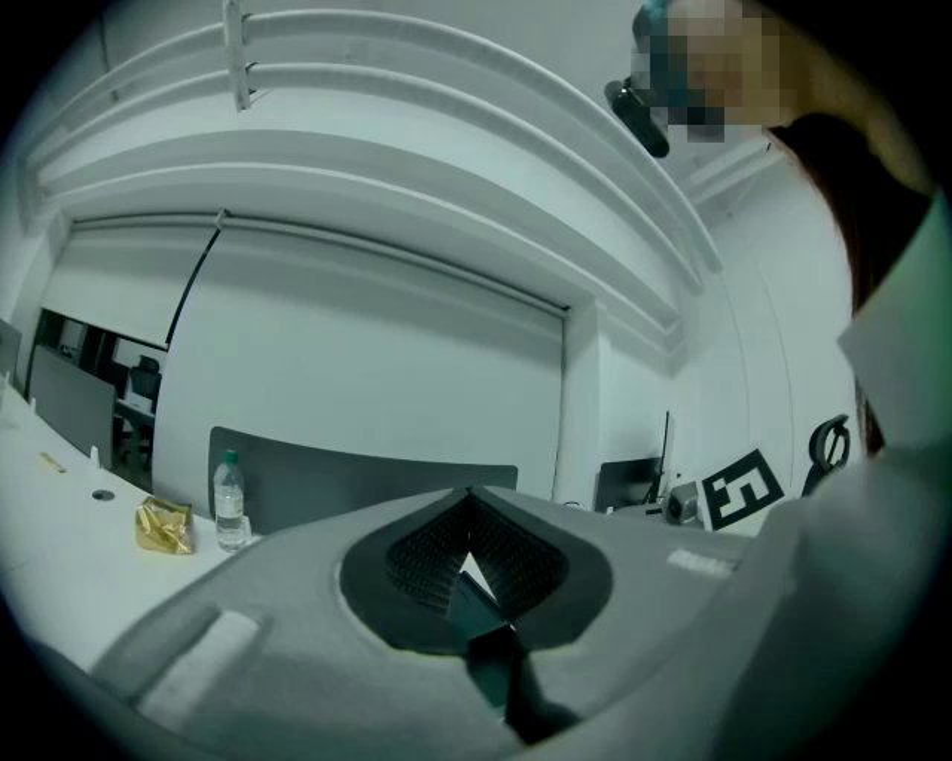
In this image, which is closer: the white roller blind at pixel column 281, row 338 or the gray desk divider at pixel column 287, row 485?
the gray desk divider
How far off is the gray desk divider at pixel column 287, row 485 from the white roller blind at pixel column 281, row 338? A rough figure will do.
21 in
